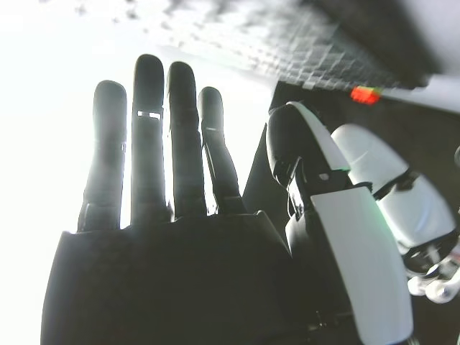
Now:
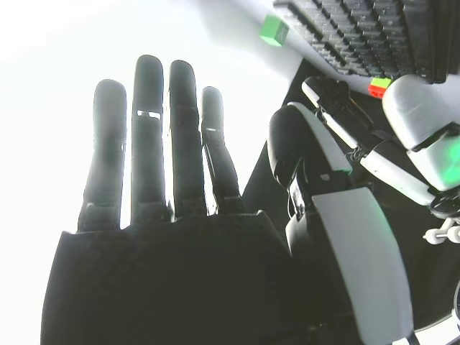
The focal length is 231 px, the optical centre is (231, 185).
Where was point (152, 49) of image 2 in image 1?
hidden
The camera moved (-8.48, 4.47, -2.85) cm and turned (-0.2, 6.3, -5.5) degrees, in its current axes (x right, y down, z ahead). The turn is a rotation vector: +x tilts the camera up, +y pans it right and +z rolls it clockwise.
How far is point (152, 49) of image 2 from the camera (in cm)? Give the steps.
Match in image 1: hidden, so can't triangulate
Depth by eye ~ 34.4 cm
